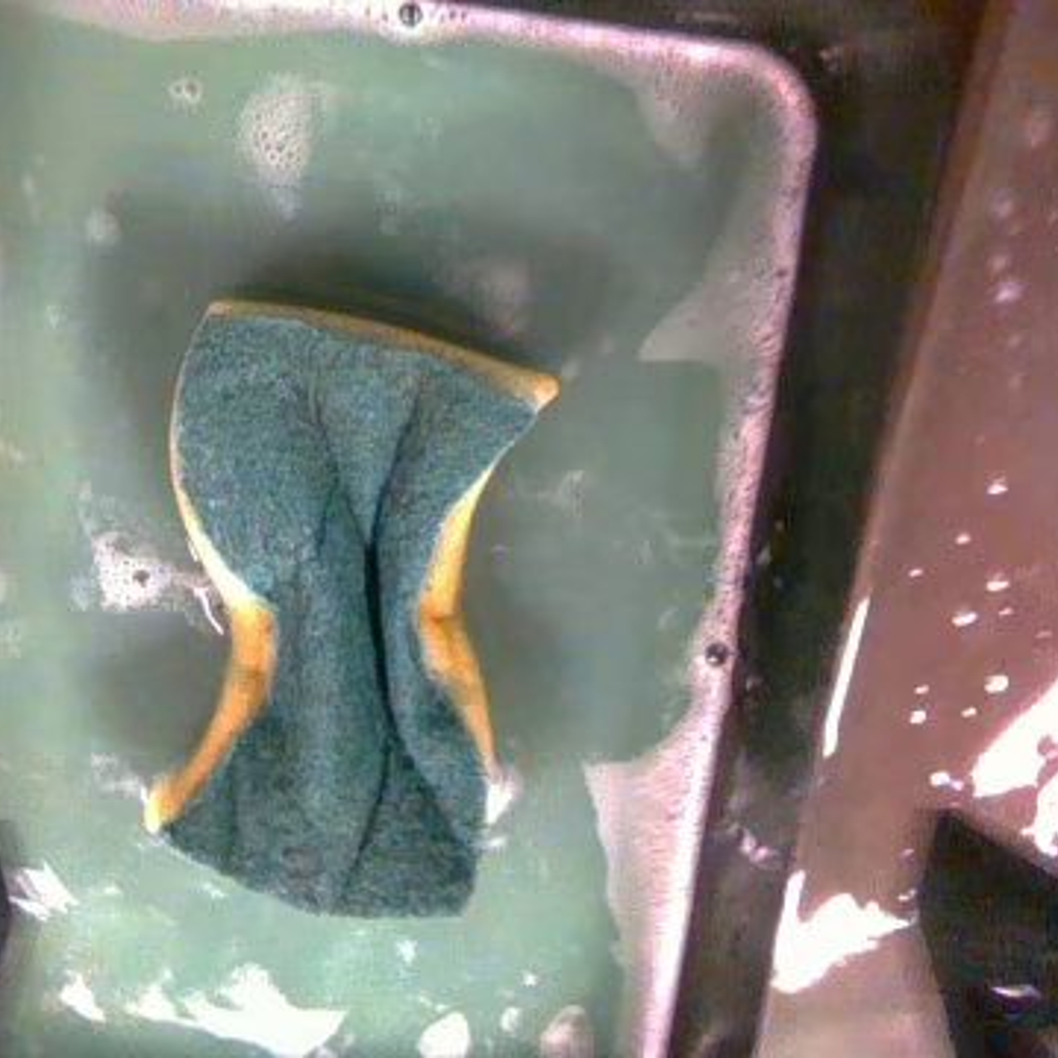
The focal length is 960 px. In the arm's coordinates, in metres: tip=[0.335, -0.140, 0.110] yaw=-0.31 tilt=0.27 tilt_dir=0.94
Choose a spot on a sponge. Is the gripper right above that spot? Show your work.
Sponge: pixel (336, 603)
Going straight down, the gripper lands at: (422, 608)
Gap right in the picture ~ -0.016 m
Gap up in the picture ~ 0.001 m
Picture right, in the arm's axes = (cos(yaw), sin(yaw)) = (cos(-0.31), sin(-0.31)) = (0.952, -0.305)
Picture up, in the arm's axes = (-sin(yaw), cos(yaw)) = (0.305, 0.952)
Move = gap right * picture right + gap up * picture up = -0.016 * (0.952, -0.305) + 0.001 * (0.305, 0.952) = (-0.015, 0.006) m
New position = tip + move = (0.335, -0.140) + (-0.015, 0.006) = (0.320, -0.134) m
Distance to move = sqrt((-0.015)**2 + 0.006**2) = 0.016 m
Lined up (within 0.02 m)? 0.016 < 0.02, so yes
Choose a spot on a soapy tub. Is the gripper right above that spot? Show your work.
Soapy tub: pixel (800, 174)
Going straight down, the gripper lands at: (422, 608)
Gap right in the picture ~ 0.079 m
Gap up in the picture ~ 0.086 m
Picture right, in the arm's axes = (cos(yaw), sin(yaw)) = (cos(-0.31), sin(-0.31)) = (0.952, -0.305)
Picture up, in the arm's axes = (-sin(yaw), cos(yaw)) = (0.305, 0.952)
Move = gap right * picture right + gap up * picture up = 0.079 * (0.952, -0.305) + 0.086 * (0.305, 0.952) = (0.101, 0.058) m
New position = tip + move = (0.335, -0.140) + (0.101, 0.058) = (0.436, -0.082) m
Distance to move = sqrt(0.101**2 + 0.058**2) = 0.116 m
Lined up (within 0.02 m)? 0.116 >= 0.02, so no
